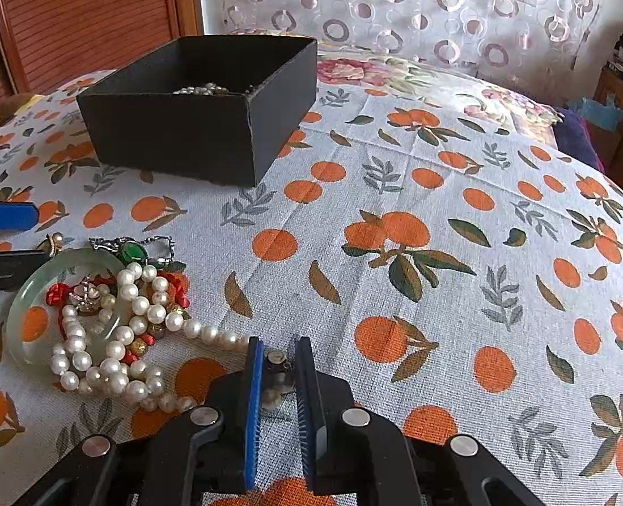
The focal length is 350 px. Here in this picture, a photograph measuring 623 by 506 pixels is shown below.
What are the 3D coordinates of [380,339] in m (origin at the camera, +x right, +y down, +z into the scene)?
(0.028, 0.034, 0.135)

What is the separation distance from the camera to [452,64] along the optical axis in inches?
66.16

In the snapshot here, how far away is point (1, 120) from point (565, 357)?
0.787 metres

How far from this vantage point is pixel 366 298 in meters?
0.148

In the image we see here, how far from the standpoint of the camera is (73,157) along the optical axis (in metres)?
0.222

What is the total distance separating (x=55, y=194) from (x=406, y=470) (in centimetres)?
25.2

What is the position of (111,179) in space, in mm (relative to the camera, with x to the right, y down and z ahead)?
(-131, -50, 200)

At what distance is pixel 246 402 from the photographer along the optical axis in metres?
0.082

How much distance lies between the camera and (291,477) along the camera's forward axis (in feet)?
0.324

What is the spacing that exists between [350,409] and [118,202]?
0.581 feet

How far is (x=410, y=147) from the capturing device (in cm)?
23.1

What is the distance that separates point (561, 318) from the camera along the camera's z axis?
0.143 meters

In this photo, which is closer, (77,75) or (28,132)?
(28,132)

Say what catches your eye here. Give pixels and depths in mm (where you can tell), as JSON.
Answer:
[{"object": "orange-print cloth", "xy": [451, 248], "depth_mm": 170}, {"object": "pearl necklace", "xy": [122, 334]}]

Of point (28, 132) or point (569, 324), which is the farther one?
point (28, 132)

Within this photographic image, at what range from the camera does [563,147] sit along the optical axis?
2.771ft

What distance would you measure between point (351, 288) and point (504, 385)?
0.080 meters

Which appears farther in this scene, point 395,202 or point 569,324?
point 395,202
